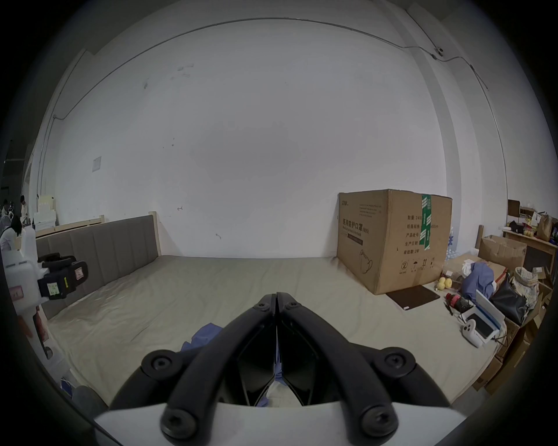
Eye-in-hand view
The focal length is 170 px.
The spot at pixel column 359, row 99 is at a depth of 104.7 cm.
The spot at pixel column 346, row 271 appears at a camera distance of 96.4 cm.
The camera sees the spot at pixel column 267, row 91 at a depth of 106.1 cm.
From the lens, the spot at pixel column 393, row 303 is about 56.4 cm away.
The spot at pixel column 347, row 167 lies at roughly 115.4 cm from the camera.
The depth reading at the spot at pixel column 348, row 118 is 108.6 cm.
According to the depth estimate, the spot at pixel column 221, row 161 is 114.5 cm from the camera.
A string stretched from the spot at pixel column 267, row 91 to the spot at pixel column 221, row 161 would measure 69.2 cm.
